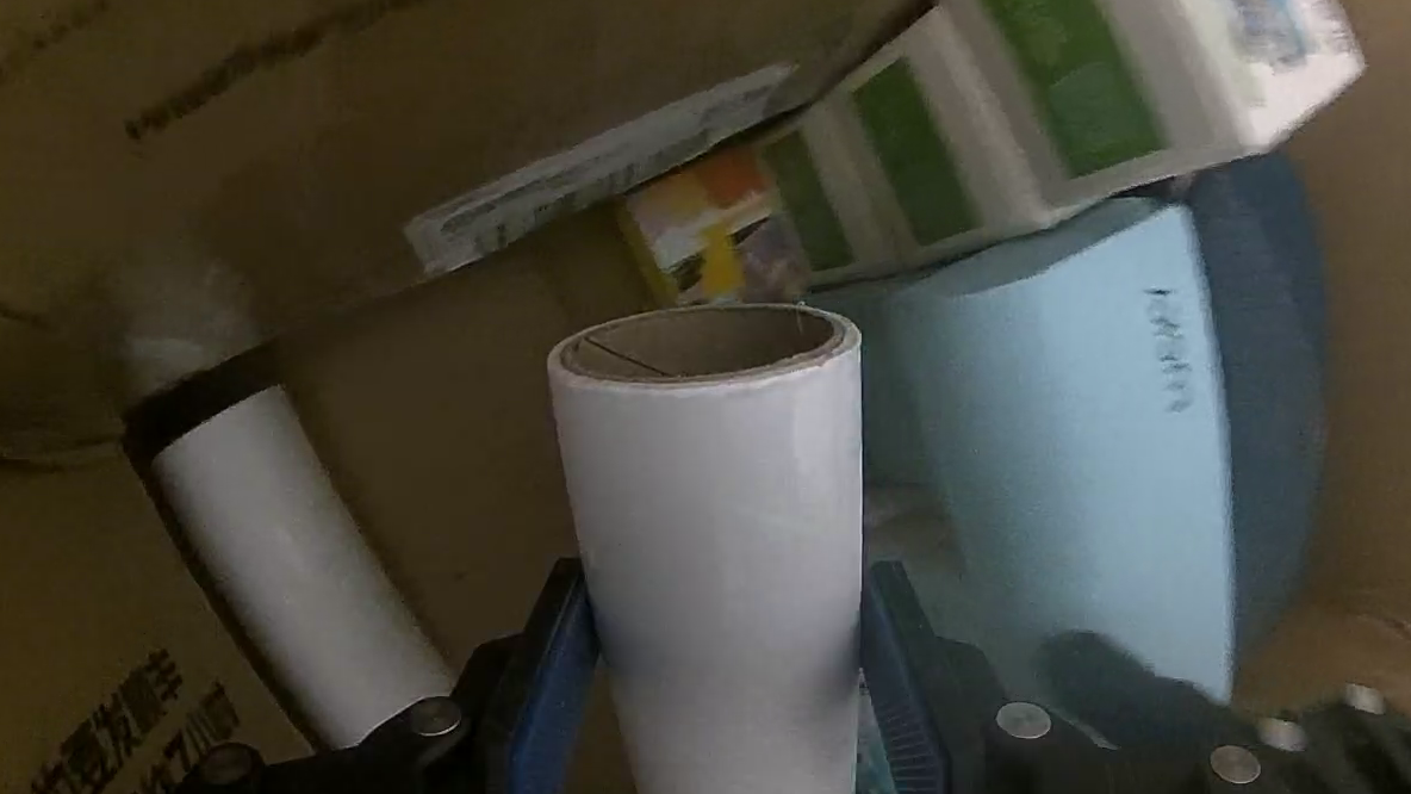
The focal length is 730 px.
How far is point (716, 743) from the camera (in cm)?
10.3
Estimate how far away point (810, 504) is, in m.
0.094
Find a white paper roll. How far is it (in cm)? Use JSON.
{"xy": [710, 425], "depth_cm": 8.6}
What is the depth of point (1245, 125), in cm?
9.2
